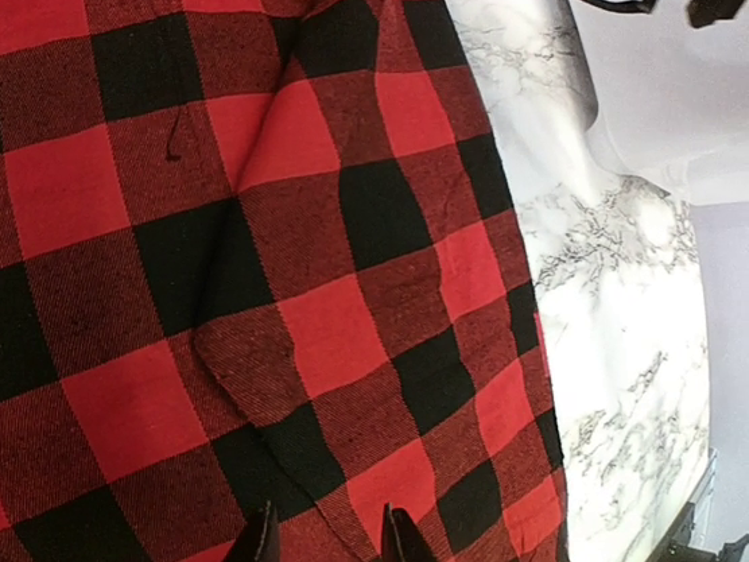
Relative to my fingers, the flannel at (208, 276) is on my left.
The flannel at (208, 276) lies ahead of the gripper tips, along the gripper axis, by 7 cm.
